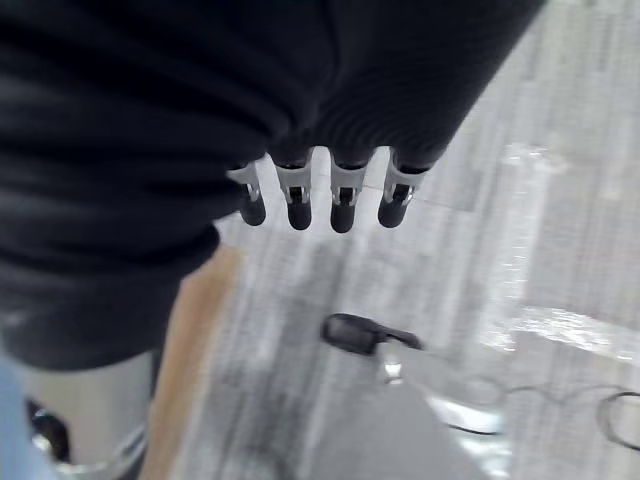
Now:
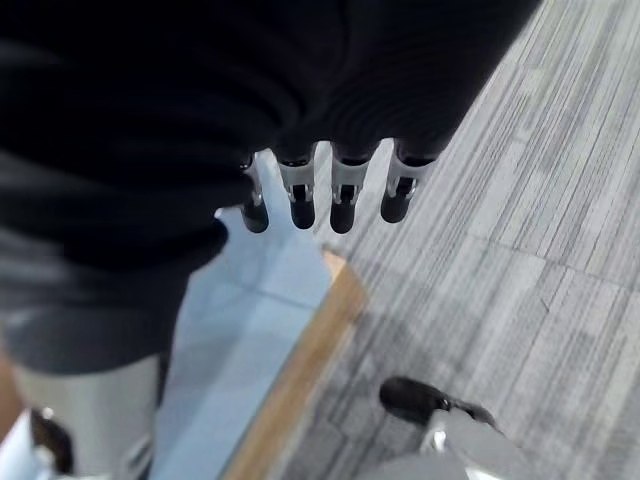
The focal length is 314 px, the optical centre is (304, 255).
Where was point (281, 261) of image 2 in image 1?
hidden
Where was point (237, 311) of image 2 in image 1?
hidden
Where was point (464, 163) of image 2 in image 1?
hidden
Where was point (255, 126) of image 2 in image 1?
on the gripper
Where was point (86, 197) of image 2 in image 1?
on the gripper
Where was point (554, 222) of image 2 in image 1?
hidden
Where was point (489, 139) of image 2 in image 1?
hidden
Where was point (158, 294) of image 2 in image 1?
on the gripper
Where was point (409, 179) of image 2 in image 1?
on the gripper
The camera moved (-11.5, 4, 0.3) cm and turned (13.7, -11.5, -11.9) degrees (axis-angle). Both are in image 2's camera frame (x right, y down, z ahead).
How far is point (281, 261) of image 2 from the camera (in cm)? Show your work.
Match in image 1: hidden, so can't triangulate
Depth by eye ≈ 34.5 cm
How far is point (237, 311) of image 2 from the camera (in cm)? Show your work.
Match in image 1: hidden, so can't triangulate
Depth by eye ≈ 31.7 cm
